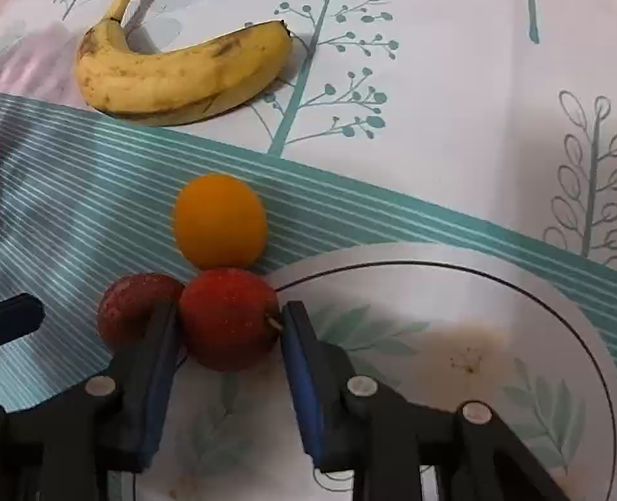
what's the real distance the red fruit at (227, 319) to the banana at (177, 73)
Use cm. Just the number.
10
What depth does the camera see the spot at pixel (326, 99) at? Use cm. Just the number.
15
The spot at pixel (42, 123) and the bench at (515, 39): distance? Use cm. Just the number.
27
is the red fruit at (227, 319) more distant from the lens than the banana at (177, 73)
Yes or no?
No
